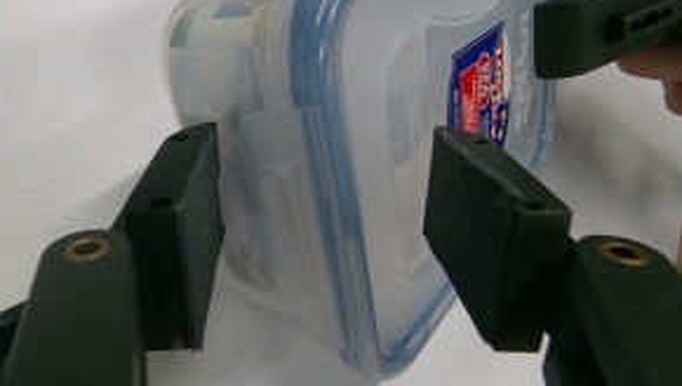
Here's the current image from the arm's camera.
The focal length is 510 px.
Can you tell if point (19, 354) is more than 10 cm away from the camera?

nope

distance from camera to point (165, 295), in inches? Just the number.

3.1

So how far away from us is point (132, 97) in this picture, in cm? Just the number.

15.1

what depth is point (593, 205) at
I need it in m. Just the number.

0.273

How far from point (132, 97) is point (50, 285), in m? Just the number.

0.101

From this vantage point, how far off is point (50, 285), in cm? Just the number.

6.2

